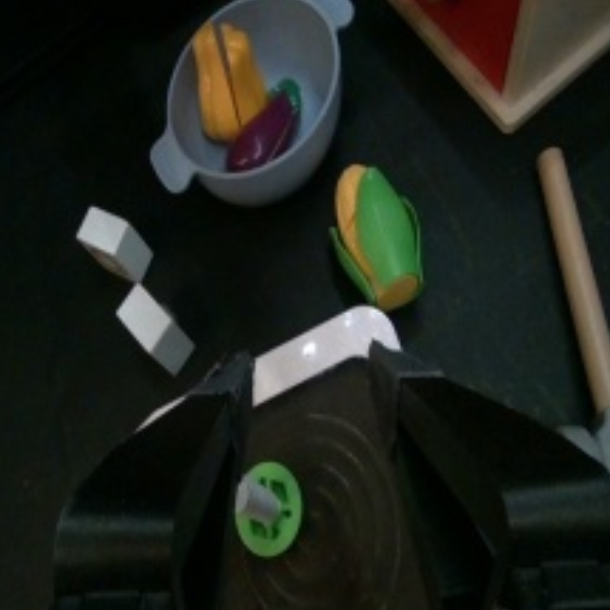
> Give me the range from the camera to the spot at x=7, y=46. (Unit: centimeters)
Maybe 46.7 centimeters.
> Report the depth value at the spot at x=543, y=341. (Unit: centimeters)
It's 25.9 centimeters away.
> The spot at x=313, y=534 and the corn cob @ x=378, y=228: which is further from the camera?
That's the corn cob @ x=378, y=228.
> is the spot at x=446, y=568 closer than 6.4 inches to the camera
yes
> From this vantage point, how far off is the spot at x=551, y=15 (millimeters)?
Maybe 274 millimeters.
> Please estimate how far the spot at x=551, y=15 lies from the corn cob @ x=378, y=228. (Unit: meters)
Estimated: 0.144 meters.
